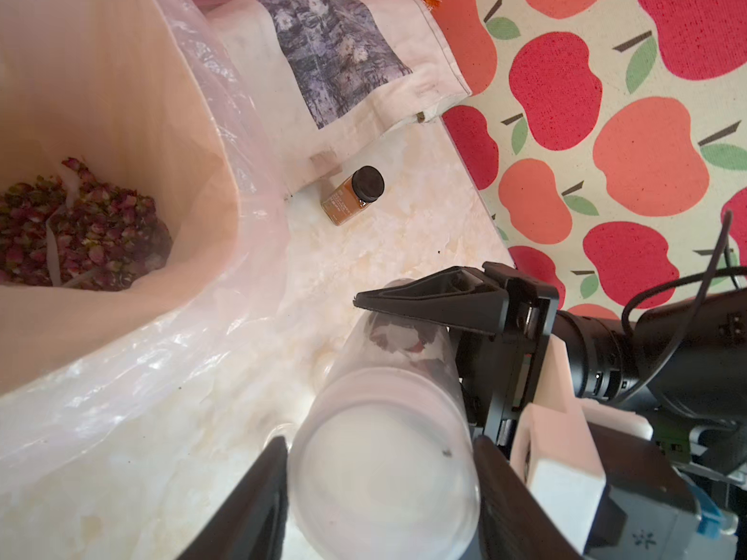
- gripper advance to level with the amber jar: 35 centimeters
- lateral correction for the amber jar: left
